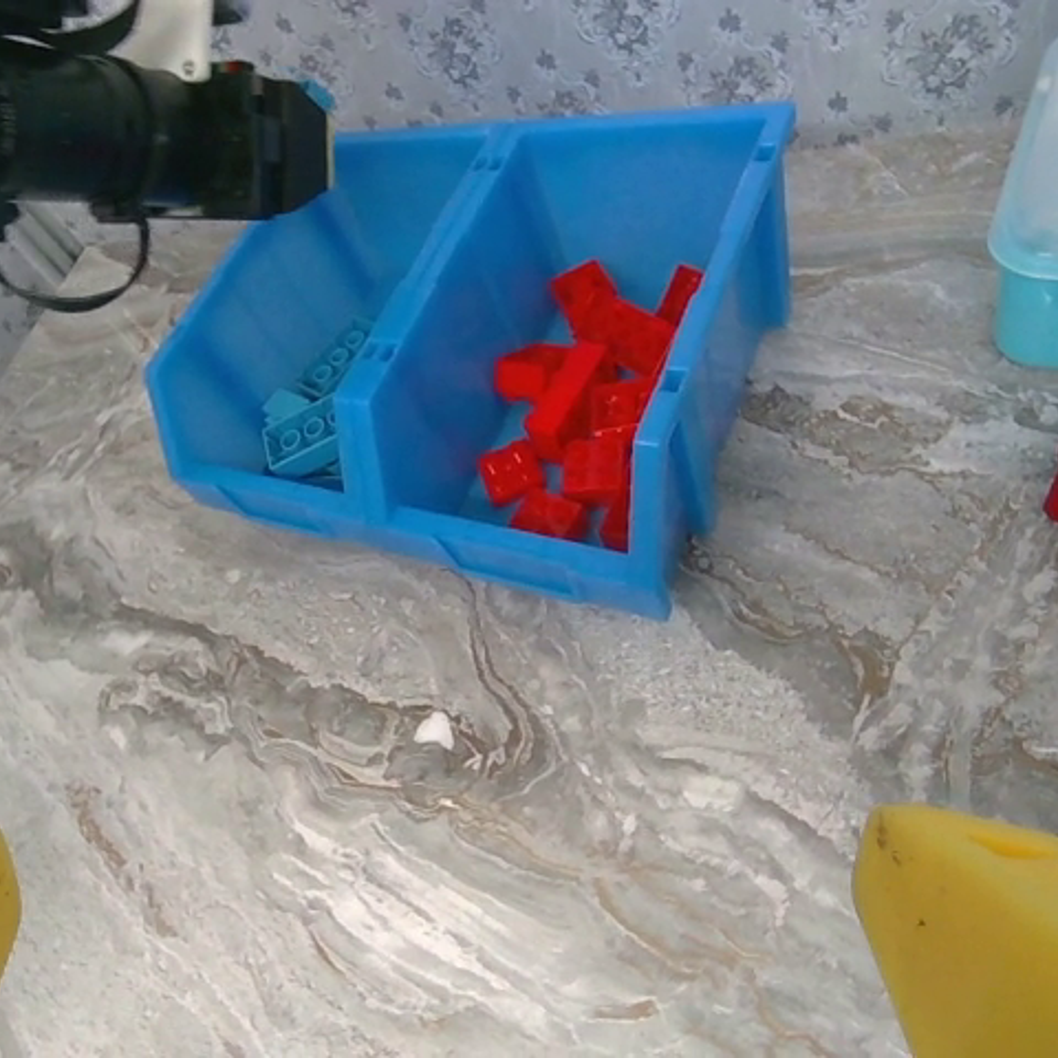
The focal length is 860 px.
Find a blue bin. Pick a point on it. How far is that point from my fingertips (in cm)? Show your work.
Where the fingertips would meet: at (436, 855), depth ~ 9.3 cm
Blue bin: at (446, 230), depth ~ 45.1 cm
Ahead = object depth - fingertip depth = 45.1 - 9.3 = 35.8 cm
Right of the fingertips ~ 0.9 cm
Down from the fingertips ~ -19.3 cm
Distance = sqrt(ahead**2 + right**2 + down**2) = sqrt(35.8**2 + 0.9**2 + (-19.3)**2) = 40.7 cm
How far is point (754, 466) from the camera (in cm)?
43.8
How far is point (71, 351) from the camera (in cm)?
75.6
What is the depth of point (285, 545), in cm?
53.2
